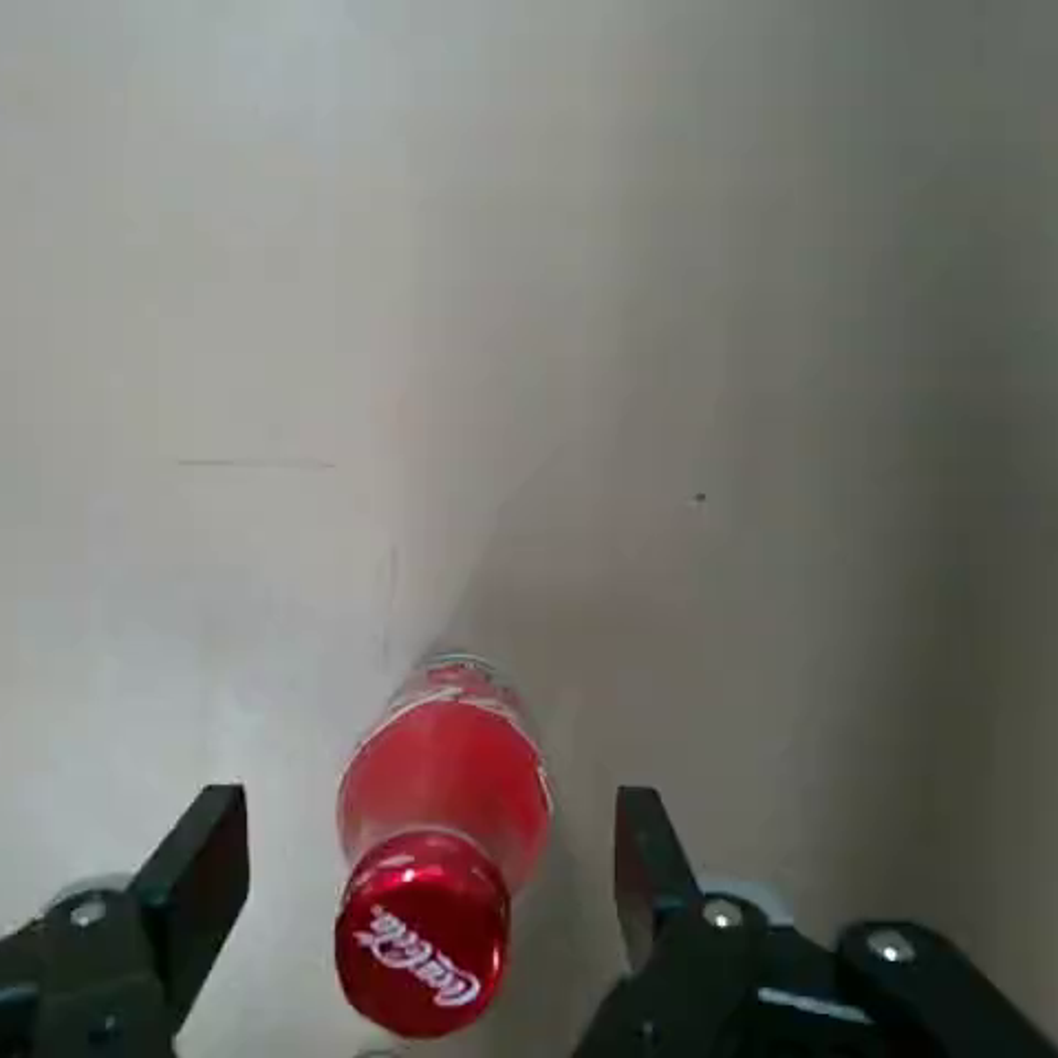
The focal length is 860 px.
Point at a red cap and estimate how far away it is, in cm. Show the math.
Location: (424, 913)
Edge pixels: (336, 934), (508, 934)
Size in the image = 508 − 336 = 172 px
Real size ≈ 2.6 cm
Distance = focal length × real size / size in the image = 860 × 2.6 / 172 = 13.0 cm
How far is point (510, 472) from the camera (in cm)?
31.7
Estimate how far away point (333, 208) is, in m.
0.320
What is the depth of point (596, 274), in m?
0.318
